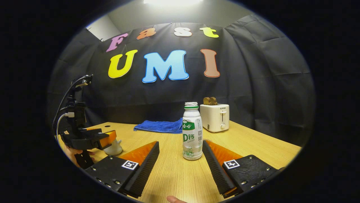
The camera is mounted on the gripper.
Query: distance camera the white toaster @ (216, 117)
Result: 0.425 metres.
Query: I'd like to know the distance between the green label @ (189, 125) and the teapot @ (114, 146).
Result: 0.252 metres.
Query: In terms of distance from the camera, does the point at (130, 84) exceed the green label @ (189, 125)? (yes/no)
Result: Yes.
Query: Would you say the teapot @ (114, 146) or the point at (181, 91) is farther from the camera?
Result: The point at (181, 91).
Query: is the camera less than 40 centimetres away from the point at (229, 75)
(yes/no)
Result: No.
